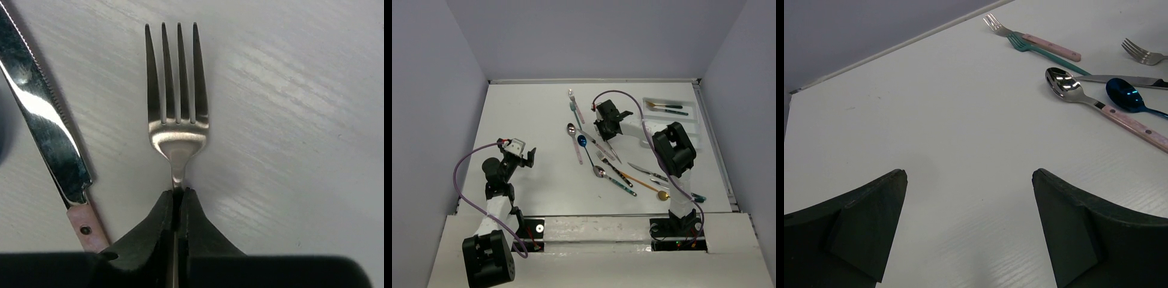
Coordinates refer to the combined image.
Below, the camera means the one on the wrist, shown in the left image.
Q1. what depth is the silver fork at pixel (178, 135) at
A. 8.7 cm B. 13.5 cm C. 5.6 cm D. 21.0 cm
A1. B.

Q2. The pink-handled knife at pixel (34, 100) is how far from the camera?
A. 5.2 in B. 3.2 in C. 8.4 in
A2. A.

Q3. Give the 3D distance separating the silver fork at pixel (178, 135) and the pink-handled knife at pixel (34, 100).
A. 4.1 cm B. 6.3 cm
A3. B.

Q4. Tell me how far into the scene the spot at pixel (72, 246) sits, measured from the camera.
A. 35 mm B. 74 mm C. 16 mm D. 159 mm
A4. D.

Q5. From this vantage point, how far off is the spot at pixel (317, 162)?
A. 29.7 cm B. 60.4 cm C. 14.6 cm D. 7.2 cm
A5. C.

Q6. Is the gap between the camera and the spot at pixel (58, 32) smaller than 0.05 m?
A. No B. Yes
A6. A.

